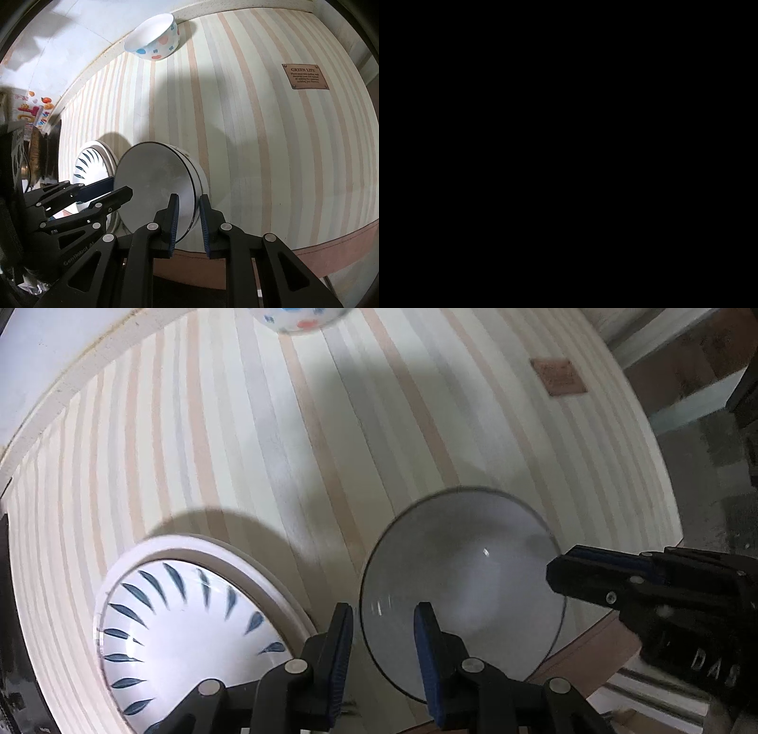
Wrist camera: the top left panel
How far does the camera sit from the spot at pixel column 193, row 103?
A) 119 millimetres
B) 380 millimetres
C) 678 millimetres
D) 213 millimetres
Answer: D) 213 millimetres
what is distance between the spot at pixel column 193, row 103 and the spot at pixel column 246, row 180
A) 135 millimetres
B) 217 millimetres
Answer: A) 135 millimetres
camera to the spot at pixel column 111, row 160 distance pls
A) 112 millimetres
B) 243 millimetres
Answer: B) 243 millimetres
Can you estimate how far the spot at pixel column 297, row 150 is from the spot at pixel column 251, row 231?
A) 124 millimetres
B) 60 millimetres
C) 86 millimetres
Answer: A) 124 millimetres
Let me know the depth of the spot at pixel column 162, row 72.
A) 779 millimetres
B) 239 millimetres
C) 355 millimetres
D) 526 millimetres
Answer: B) 239 millimetres
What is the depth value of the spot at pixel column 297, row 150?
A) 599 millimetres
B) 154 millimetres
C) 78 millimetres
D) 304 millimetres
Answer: B) 154 millimetres
